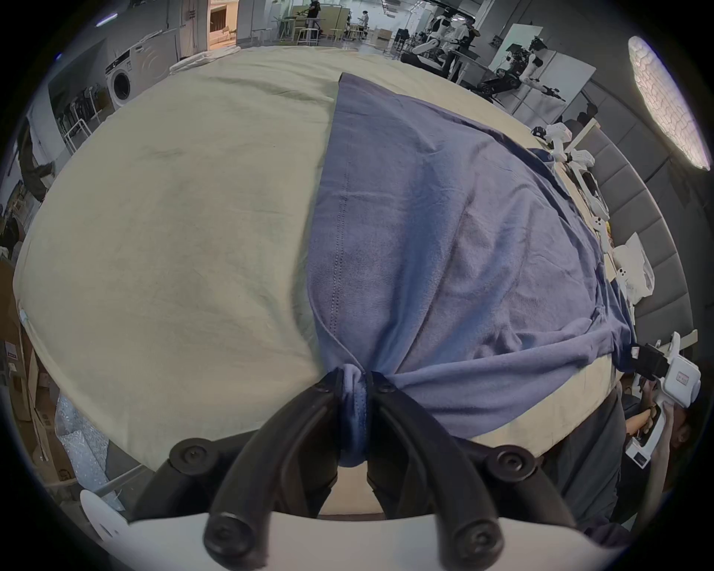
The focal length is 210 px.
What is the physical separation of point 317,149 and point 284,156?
30 mm

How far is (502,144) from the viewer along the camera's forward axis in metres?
0.27

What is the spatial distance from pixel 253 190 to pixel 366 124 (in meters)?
0.15

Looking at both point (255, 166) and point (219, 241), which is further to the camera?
point (255, 166)

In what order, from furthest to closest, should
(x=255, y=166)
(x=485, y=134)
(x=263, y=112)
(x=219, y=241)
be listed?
(x=485, y=134), (x=263, y=112), (x=255, y=166), (x=219, y=241)

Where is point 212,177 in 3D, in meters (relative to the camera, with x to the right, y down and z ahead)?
(-0.115, -0.087, 0.127)

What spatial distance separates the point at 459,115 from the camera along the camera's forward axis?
0.823ft

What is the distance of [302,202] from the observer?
14.0 cm

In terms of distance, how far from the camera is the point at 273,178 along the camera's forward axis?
0.455 ft

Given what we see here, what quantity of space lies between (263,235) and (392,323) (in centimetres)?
10.6

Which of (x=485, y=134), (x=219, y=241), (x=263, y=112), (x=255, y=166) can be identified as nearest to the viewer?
(x=219, y=241)

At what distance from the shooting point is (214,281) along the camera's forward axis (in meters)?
0.11

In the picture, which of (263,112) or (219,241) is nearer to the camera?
(219,241)

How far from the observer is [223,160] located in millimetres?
134

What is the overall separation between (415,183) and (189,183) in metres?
0.20

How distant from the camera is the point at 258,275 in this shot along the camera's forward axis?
0.12 m

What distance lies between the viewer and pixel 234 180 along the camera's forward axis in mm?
131

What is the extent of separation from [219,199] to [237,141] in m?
0.07

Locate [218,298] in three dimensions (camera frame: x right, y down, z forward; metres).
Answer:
(-0.082, 0.007, 0.108)

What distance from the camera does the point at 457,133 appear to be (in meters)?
0.23

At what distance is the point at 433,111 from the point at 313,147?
0.23m

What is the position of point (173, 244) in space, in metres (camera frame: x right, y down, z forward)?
(-0.127, -0.029, 0.107)
